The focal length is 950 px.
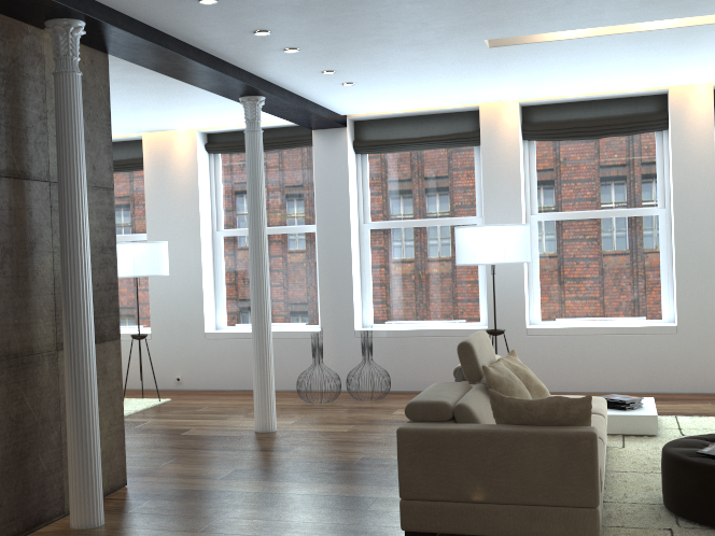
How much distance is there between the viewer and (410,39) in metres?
6.75

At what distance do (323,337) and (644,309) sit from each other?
3.38 m

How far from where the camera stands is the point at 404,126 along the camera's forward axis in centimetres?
1055

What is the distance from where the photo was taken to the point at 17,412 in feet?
17.0

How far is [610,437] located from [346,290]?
380 cm

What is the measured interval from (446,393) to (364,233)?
17.9 feet

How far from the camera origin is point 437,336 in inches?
402

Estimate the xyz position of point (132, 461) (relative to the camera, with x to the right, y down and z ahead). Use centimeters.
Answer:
(-170, 147, 715)

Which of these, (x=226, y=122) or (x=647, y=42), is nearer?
(x=647, y=42)

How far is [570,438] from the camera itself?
15.6ft

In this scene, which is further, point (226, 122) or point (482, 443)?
point (226, 122)

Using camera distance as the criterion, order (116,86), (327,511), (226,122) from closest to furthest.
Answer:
(327,511) < (116,86) < (226,122)

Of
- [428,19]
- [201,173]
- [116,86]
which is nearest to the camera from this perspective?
[428,19]

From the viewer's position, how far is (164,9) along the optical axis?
18.4 feet

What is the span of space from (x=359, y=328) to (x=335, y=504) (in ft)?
16.2

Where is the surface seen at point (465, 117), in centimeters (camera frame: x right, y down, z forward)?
(116, -162, 1038)

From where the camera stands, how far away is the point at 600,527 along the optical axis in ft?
15.6

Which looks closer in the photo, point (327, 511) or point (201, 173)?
point (327, 511)

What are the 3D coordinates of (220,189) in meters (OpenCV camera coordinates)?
(-1.62, -0.92, 11.22)

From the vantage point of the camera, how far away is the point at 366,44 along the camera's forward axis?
685cm

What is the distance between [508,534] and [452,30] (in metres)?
3.42

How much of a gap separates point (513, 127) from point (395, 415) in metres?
3.28

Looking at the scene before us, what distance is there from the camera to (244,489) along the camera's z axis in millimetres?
6183
